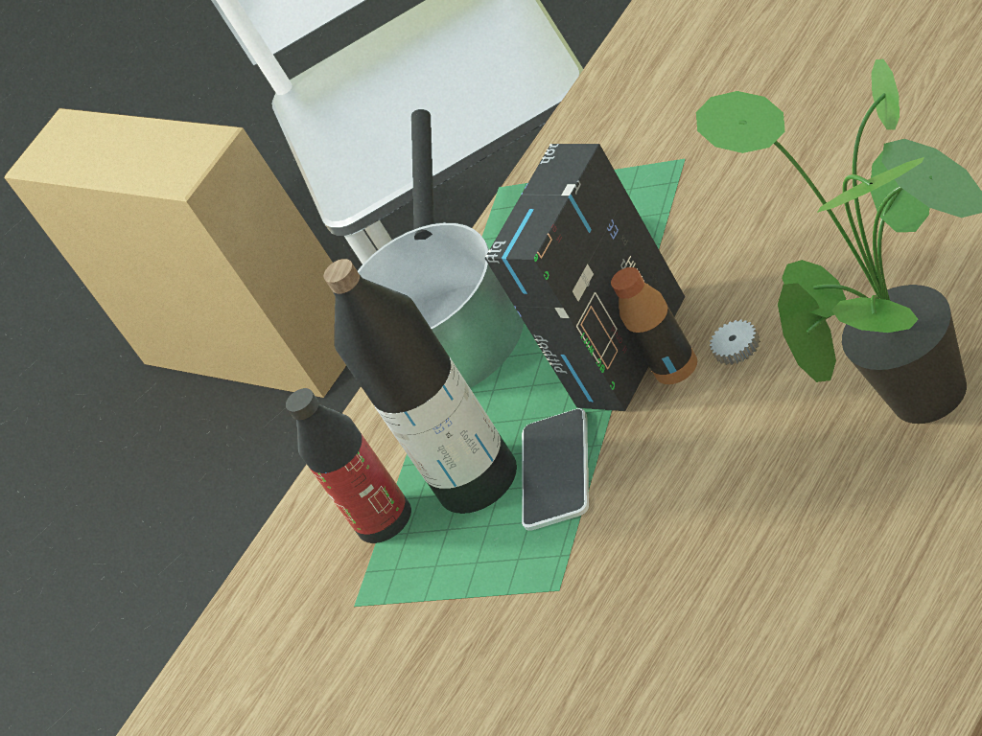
Quick one: depth of the bottle @ x=348, y=469? I need it in m.
Around 2.81 metres.

Tell me if the box @ x=576, y=270 is farther away than pixel x=74, y=152.
nope

How far away does pixel x=759, y=241 sit from the point where this was shot? I need it in m.
Somewhere near 2.94 metres.

Please report the distance between the lens and pixel x=694, y=432. I need it in m.
Close to 2.79 metres.

So how far away from us is pixel x=569, y=248 in this picture? I need it in m.
Approximately 2.76 metres.

I'd like to know the distance between pixel x=74, y=152 and the box @ x=576, y=270. I need it in m.
roughly 1.97 metres

Given 4 metres, is pixel x=547, y=217 nearer the camera than that?
yep

I need the actual distance from the bottle @ x=348, y=469 to pixel x=694, y=432, not the on-screen one. I need it in m.
It comes to 0.34 metres.

